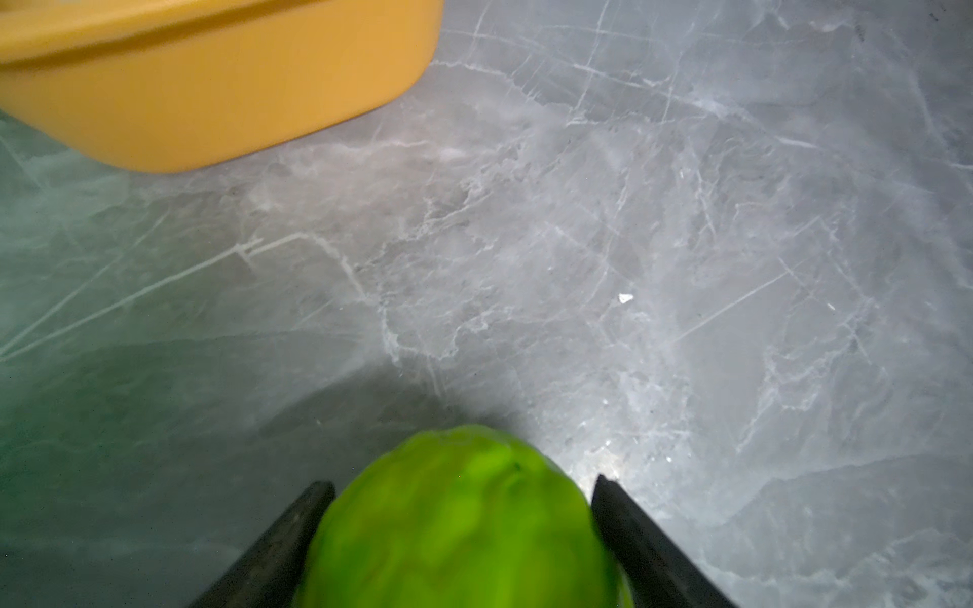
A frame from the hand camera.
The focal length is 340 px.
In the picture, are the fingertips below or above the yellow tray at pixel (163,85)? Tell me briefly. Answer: In the picture, the fingertips are below the yellow tray at pixel (163,85).
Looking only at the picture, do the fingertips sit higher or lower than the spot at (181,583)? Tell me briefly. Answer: The fingertips are higher in the picture.
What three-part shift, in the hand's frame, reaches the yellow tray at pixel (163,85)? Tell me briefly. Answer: About 7.9 cm left, 9.6 cm up and 4.0 cm forward.
